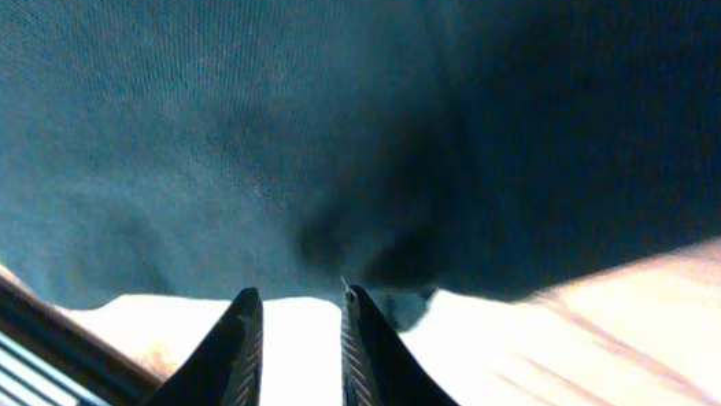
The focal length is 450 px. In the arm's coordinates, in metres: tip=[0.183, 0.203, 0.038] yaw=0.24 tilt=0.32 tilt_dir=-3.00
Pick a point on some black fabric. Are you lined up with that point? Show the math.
Black fabric: at (521, 103)
Spot straight below the gripper: (356, 207)
Gap right in the image ≈ 0.041 m
Gap up in the image ≈ 0.038 m
Image right, in the arm's axes = (cos(yaw), sin(yaw)) = (cos(0.24), sin(0.24)) = (0.971, 0.238)
Image up, in the arm's axes = (-sin(yaw), cos(yaw)) = (-0.238, 0.971)
Move = gap right · image right + gap up · image up = 0.041 · (0.971, 0.238) + 0.038 · (-0.238, 0.971) = (0.031, 0.047) m
Target = tip + move = (0.183, 0.203) + (0.031, 0.047) = (0.214, 0.250) m
Length of the move = √(0.031² + 0.047²) = 0.056 m
Lined up (within 0.02 m)? 0.056 ≥ 0.02, so no
